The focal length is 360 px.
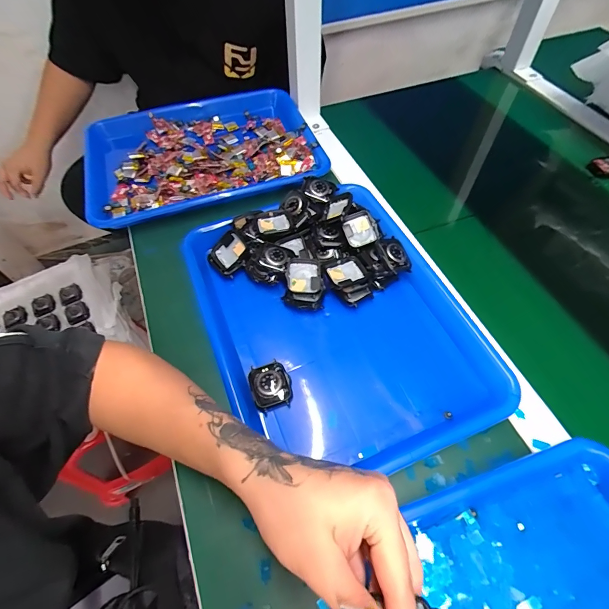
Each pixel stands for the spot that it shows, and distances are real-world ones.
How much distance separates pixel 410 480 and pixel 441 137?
0.735 meters

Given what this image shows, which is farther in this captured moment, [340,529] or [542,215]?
[542,215]

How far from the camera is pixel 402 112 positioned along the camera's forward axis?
27.95 inches

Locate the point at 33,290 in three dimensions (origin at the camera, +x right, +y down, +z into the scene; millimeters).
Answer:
(-523, -27, 687)

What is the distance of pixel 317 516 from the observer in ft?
0.652

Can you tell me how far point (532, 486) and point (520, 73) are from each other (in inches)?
28.14

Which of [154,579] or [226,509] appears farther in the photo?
[154,579]

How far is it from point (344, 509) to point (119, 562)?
0.307 meters

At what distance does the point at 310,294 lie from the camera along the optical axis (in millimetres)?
383

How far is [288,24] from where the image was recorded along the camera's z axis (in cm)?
50.6

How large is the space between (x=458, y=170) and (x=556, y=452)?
0.724 metres

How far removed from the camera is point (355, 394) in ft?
1.158

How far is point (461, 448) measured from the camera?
0.321 meters

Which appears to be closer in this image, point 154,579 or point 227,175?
point 154,579

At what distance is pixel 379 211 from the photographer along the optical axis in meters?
0.460

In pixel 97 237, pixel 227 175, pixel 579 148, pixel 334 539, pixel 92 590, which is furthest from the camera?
pixel 97 237

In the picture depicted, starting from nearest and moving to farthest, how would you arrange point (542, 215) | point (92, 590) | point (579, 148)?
point (92, 590), point (579, 148), point (542, 215)

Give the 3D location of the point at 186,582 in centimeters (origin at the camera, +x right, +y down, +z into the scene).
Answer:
(-12.4, 29.3, 37.5)

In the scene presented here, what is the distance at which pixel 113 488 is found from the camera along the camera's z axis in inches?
32.82

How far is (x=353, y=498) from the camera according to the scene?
0.200 metres

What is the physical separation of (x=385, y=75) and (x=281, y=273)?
105.3 centimetres

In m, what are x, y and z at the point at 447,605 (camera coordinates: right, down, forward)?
(0.103, 0.217, 0.257)

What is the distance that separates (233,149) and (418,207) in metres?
0.540
